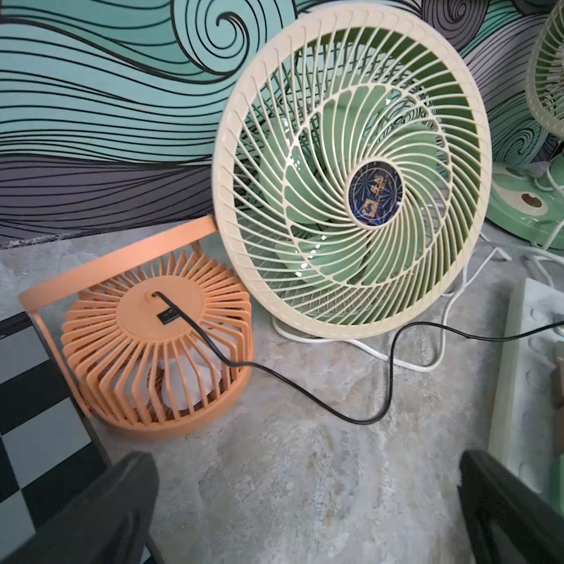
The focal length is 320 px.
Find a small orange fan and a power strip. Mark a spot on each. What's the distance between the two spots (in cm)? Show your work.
Small orange fan: at (150, 377), depth ≈ 19.1 cm
Power strip: at (520, 441), depth ≈ 22.5 cm
Gap in the image plane ≈ 25.3 cm
Depth gap = 22.5 - 19.1 = 3.4 cm
Distance = √(gap in the image plane² + depth gap²) = √(25.3² + 3.4²) = 25.5 cm
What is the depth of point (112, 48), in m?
0.30
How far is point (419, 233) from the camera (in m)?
0.27
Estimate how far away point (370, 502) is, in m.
0.21
